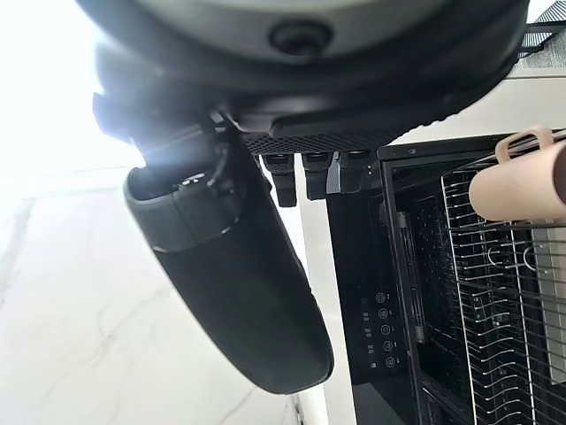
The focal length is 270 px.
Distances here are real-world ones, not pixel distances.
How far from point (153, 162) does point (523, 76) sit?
639 millimetres

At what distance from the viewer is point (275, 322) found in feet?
0.25

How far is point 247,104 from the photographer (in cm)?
5.5

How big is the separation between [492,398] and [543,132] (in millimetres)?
417

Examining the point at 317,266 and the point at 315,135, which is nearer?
the point at 315,135

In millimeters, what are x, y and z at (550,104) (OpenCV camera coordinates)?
(467, -204, 453)

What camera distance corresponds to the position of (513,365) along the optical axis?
441 millimetres

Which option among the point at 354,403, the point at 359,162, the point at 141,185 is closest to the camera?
the point at 141,185

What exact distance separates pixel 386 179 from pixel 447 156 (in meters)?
0.11

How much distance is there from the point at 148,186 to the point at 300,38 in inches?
1.70

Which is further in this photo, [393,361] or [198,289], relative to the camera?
[393,361]

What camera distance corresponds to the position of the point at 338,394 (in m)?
0.37

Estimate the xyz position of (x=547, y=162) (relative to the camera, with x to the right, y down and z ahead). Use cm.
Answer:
(27.6, -6.2, 27.2)

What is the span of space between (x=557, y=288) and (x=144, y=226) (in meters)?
0.65

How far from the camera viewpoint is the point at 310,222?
0.38m

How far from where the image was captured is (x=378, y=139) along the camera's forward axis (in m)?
0.07

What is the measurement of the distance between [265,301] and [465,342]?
1.678 feet

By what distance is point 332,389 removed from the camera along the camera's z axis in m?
0.37

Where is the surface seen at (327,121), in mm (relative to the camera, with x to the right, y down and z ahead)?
(10, -23, 60)

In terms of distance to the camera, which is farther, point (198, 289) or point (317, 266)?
point (317, 266)

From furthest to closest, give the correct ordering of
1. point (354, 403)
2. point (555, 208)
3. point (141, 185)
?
point (354, 403) > point (555, 208) > point (141, 185)

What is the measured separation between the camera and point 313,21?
0.04m

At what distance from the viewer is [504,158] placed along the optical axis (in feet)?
1.15
